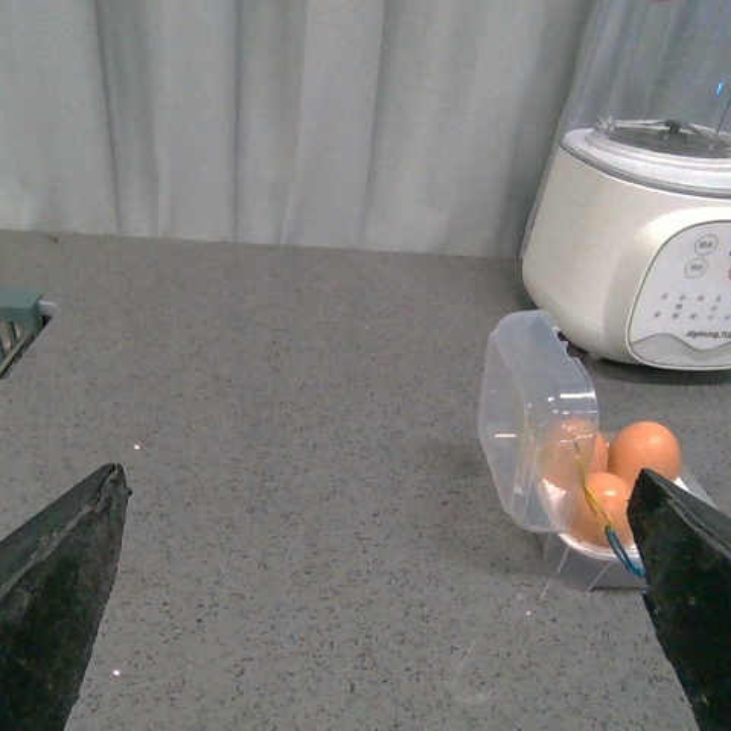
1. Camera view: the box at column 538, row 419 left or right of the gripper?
Right
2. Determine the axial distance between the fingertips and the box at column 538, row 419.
0.171 metres
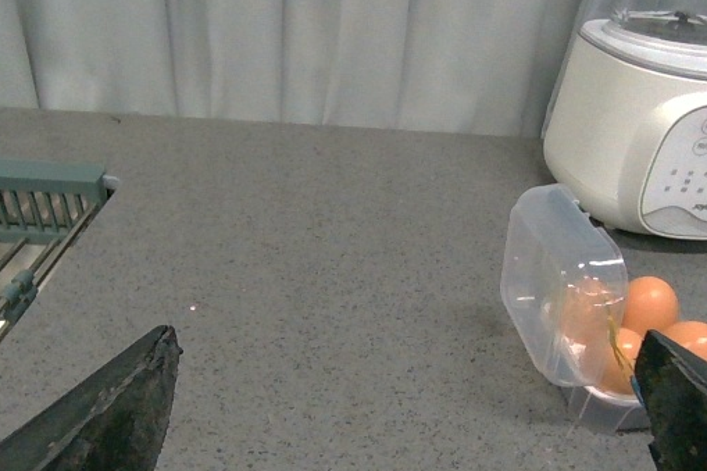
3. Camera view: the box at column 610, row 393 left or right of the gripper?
Right
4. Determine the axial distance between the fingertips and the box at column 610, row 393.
0.165 metres
